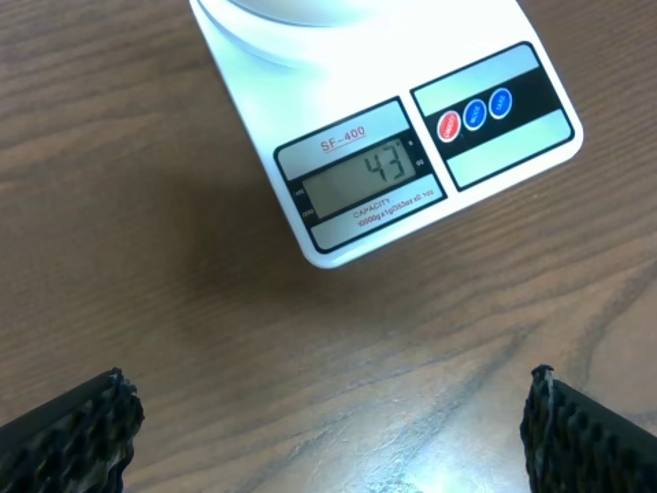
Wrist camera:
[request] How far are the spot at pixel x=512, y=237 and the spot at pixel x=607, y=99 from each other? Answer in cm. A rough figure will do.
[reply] 10 centimetres
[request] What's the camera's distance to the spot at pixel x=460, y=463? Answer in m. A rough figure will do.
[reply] 0.20 metres
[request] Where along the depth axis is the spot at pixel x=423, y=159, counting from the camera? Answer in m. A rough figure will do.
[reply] 0.21 metres
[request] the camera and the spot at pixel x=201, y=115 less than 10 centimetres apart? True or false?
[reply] false
